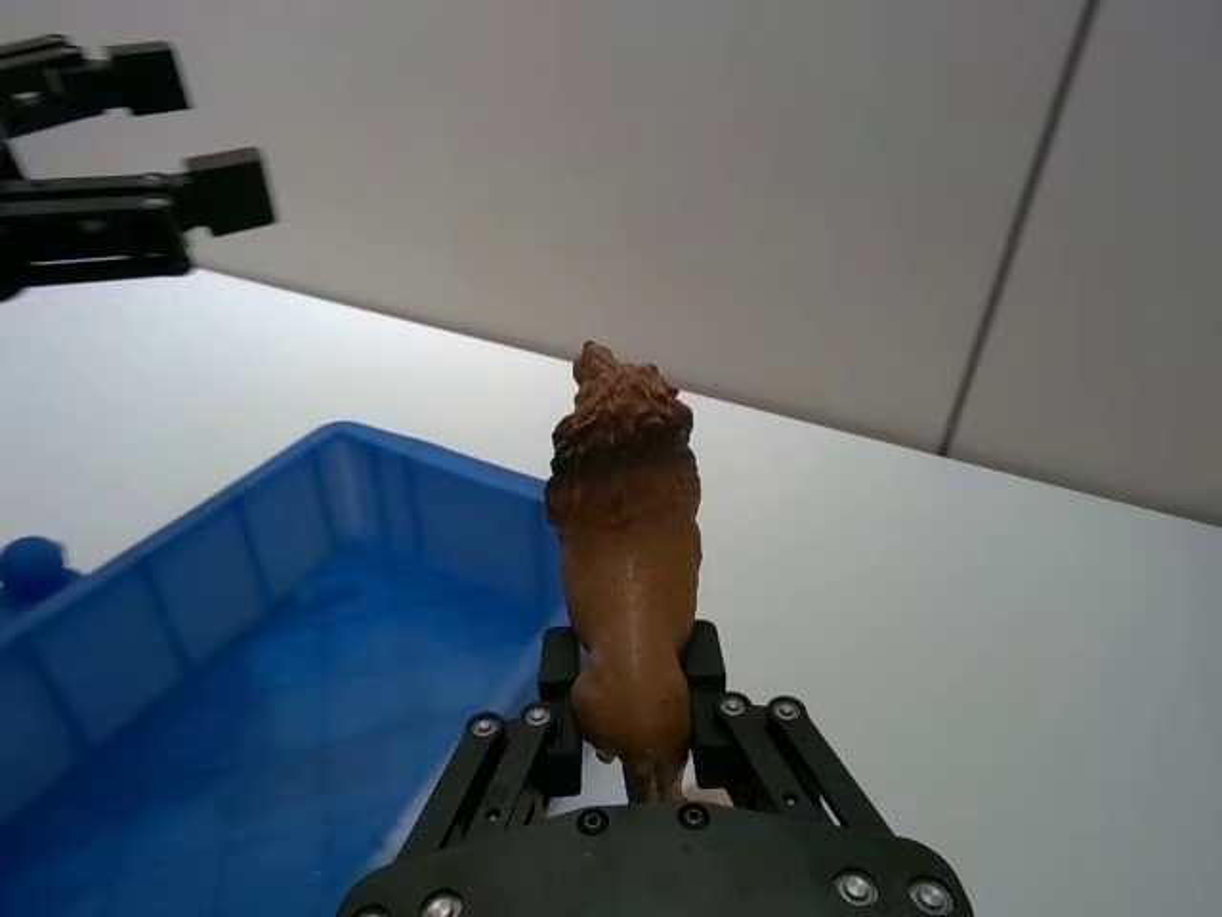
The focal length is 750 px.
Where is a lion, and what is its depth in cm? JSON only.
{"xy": [629, 537], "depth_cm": 15.7}
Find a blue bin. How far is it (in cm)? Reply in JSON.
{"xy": [289, 554], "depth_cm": 37.2}
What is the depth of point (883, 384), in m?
0.509
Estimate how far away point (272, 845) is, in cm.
27.5
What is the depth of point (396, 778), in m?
0.299
